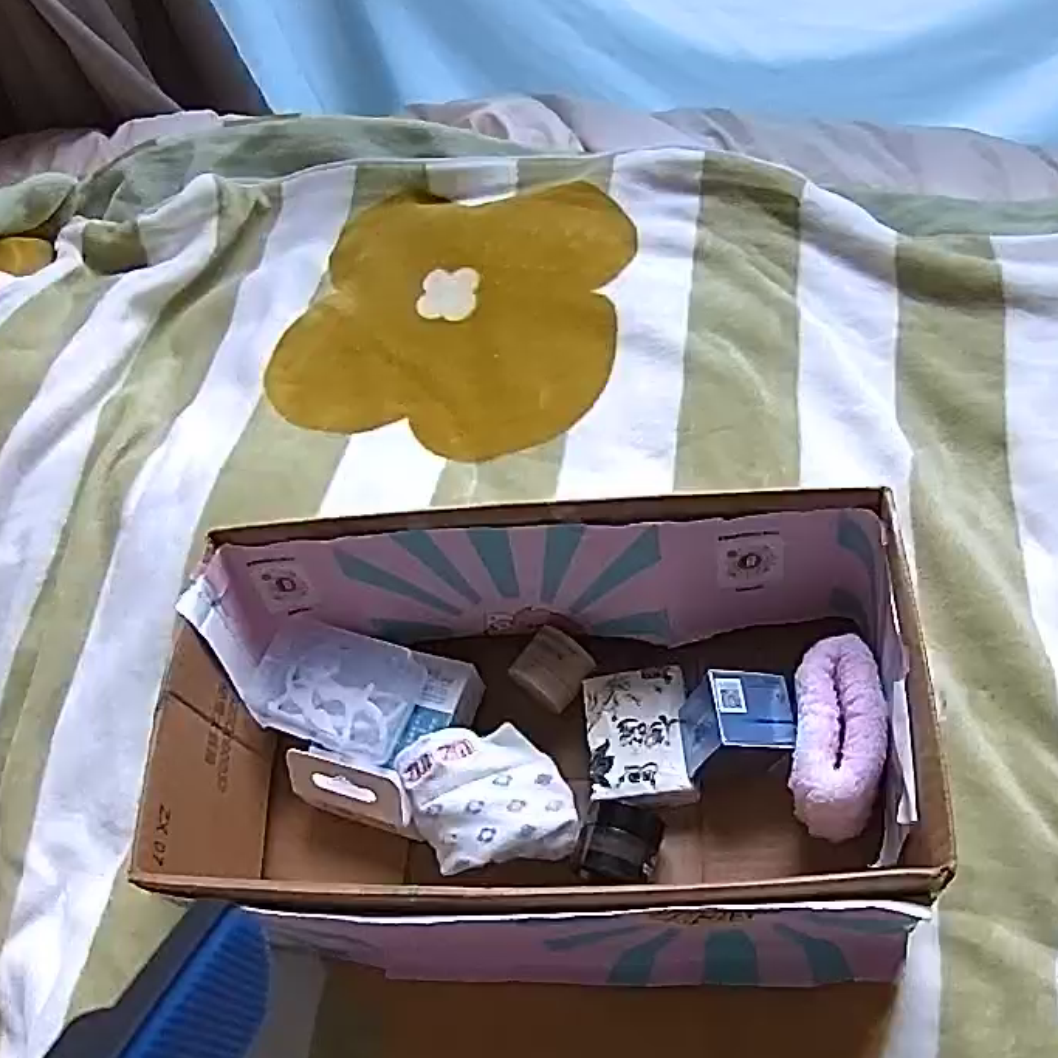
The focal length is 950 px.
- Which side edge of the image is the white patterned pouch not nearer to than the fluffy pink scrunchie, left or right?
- right
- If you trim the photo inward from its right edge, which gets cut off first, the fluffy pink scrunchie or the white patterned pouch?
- the fluffy pink scrunchie
